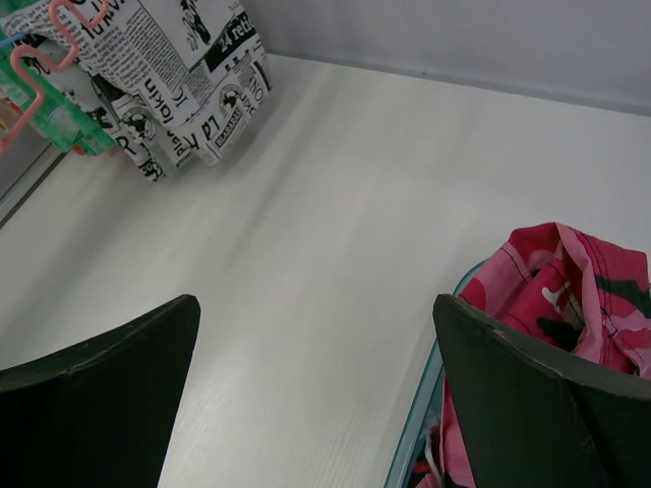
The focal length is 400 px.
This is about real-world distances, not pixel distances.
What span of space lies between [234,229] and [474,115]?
393mm

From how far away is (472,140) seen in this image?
568 mm

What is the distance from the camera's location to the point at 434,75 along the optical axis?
666mm

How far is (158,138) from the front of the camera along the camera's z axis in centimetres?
52.9

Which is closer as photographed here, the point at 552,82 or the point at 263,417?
the point at 263,417

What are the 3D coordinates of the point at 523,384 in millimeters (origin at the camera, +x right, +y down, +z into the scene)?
(43, 30, 85)

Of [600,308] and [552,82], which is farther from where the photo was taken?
[552,82]

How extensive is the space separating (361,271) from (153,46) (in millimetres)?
372

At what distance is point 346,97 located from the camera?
66.3 cm

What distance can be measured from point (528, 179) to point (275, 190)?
351 mm

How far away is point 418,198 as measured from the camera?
0.54 meters

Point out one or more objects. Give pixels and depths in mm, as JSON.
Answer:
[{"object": "trousers", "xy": [193, 71], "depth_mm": 523}]

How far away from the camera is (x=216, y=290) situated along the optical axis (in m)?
0.54

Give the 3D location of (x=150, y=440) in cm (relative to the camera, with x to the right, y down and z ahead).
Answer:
(-4.8, 5.3, 10.7)

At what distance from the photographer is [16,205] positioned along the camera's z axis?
703 millimetres

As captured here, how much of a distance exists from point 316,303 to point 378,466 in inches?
7.57

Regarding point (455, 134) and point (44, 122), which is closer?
point (44, 122)

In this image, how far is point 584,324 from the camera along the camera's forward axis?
11.83 inches
